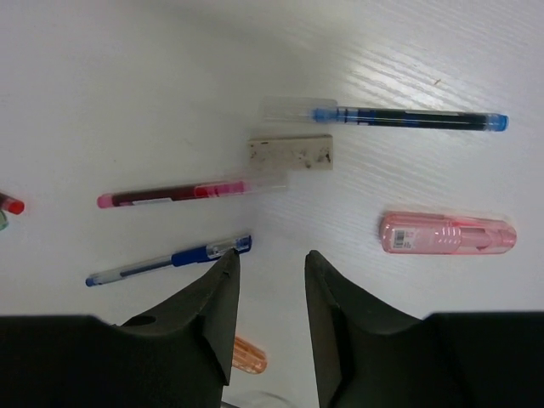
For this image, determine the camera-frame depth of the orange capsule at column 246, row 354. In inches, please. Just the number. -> 11.1
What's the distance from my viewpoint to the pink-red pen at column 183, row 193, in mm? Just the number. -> 232
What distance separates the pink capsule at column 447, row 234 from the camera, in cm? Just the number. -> 21.5
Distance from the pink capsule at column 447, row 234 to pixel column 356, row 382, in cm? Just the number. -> 18.1
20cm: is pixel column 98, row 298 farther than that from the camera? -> Yep
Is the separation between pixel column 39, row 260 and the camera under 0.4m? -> Yep
